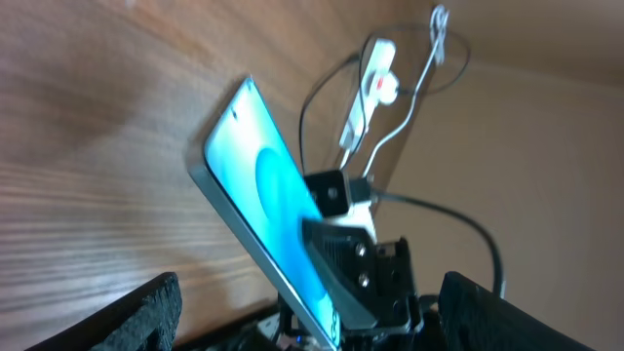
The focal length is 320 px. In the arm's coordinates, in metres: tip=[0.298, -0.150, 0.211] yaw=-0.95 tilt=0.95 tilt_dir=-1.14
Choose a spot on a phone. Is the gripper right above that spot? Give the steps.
Phone: at (244, 171)
Where the gripper would land: (31, 107)
Error right in the picture ≈ 0.020 m
Error up in the picture ≈ 0.013 m (as if seen from straight overhead; perspective puts the point's pixel below the landing spot)
Picture right, in the arm's axes = (cos(yaw), sin(yaw)) = (cos(-0.95), sin(-0.95)) = (0.582, -0.813)
Picture up, in the arm's axes = (-sin(yaw), cos(yaw)) = (0.813, 0.582)
Move = error right * picture right + error up * picture up = 0.020 * (0.582, -0.813) + 0.013 * (0.813, 0.582) = (0.022, -0.009) m
New position = tip + move = (0.298, -0.150) + (0.022, -0.009) = (0.320, -0.159) m
Length of the move = sqrt(0.022^2 + (-0.009)^2) = 0.024 m
Lined up (within 0.02 m)? 0.024 >= 0.02, so no
